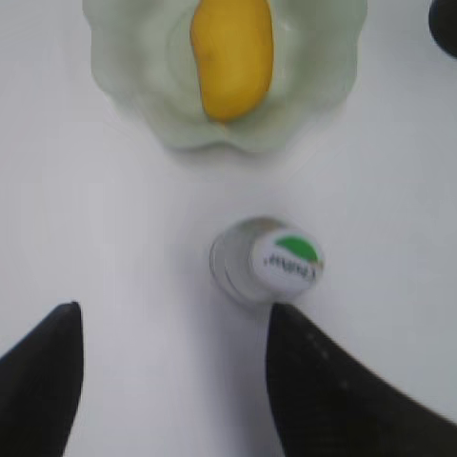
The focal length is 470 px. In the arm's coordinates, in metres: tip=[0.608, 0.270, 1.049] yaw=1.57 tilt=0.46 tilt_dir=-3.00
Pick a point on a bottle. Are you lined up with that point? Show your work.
Bottle: at (266, 262)
Going straight down, the gripper lands at: (191, 283)
Error right in the image ≈ 0.037 m
Error up in the image ≈ 0.021 m
Image right, in the arm's axes = (cos(yaw), sin(yaw)) = (cos(1.57), sin(1.57)) = (0.001, 1.000)
Image up, in the arm's axes = (-sin(yaw), cos(yaw)) = (-1.000, 0.001)
Move = error right * image right + error up * image up = 0.037 * (0.001, 1.000) + 0.021 * (-1.000, 0.001) = (-0.021, 0.037) m
Target = tip + move = (0.608, 0.270) + (-0.021, 0.037) = (0.587, 0.307) m
Length of the move = sqrt((-0.021)^2 + 0.037^2) = 0.043 m
Lined up (within 0.02 m)? 0.043 >= 0.02, so no
